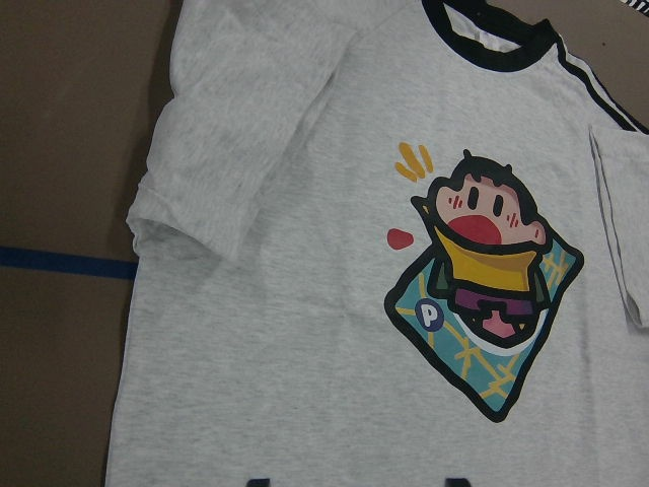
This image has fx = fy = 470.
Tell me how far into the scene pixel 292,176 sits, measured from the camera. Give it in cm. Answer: About 32.3 cm from the camera.
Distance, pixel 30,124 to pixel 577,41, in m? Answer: Around 0.535 m.
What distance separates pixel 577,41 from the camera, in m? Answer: 0.518 m or so.
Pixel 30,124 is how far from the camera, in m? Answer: Its depth is about 0.257 m.
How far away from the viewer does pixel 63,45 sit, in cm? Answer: 27.3 cm.
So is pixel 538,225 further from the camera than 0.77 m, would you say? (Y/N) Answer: N.
